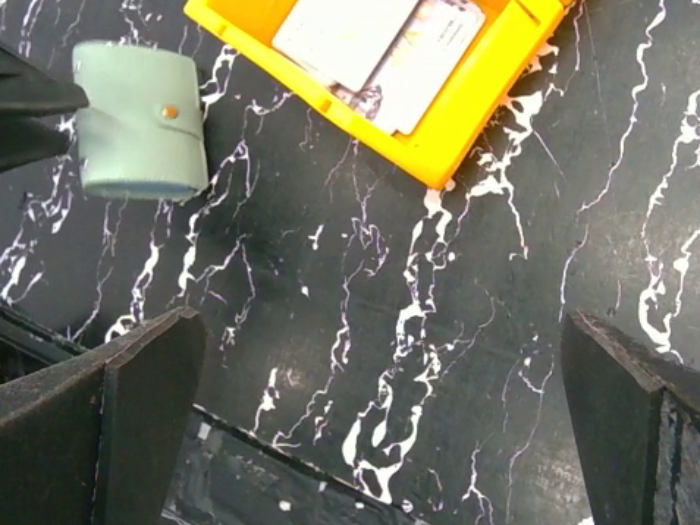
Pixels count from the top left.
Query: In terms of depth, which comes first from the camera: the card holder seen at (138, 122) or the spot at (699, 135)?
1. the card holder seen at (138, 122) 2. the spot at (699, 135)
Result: 2.
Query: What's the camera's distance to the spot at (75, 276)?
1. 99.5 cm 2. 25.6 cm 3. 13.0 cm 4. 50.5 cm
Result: 4.
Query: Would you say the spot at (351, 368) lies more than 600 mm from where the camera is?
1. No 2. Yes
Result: 1.
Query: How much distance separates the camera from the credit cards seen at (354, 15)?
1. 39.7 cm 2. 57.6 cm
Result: 1.
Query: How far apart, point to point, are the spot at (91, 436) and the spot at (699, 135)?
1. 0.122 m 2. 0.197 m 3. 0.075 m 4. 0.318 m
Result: 4.
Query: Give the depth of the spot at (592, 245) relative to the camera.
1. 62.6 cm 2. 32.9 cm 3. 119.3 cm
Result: 2.
